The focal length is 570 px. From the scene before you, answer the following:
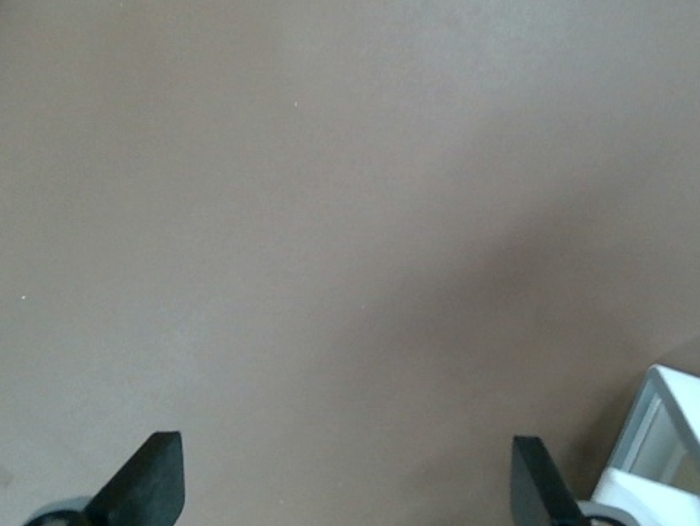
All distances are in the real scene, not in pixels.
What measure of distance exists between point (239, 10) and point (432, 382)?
32.6cm

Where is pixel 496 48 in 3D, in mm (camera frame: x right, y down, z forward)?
(101, -148, 377)

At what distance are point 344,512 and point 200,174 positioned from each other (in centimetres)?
33.1

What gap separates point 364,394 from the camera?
0.49m

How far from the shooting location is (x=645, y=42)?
35.2cm

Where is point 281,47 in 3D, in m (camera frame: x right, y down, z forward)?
(-0.050, -0.160, 0.416)

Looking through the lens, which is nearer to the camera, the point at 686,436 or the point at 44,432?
the point at 686,436

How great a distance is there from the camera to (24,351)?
56.9cm

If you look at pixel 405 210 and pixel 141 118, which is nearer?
pixel 405 210

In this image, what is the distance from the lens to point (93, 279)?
521 millimetres

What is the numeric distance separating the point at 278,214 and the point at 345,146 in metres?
0.08

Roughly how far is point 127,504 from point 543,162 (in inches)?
13.71

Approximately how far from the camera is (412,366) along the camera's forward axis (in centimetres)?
46.6

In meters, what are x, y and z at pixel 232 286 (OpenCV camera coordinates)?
(-0.099, 0.019, 0.488)

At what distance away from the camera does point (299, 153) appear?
1.433ft

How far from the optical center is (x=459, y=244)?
42.5 centimetres

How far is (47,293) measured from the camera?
54.0 centimetres

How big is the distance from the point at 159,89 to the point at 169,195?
85 mm

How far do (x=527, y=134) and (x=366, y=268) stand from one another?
160mm

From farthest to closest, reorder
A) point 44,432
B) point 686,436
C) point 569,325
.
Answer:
point 44,432 → point 569,325 → point 686,436

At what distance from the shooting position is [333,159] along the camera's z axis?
1.414 feet

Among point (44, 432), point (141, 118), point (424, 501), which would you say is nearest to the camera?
point (141, 118)
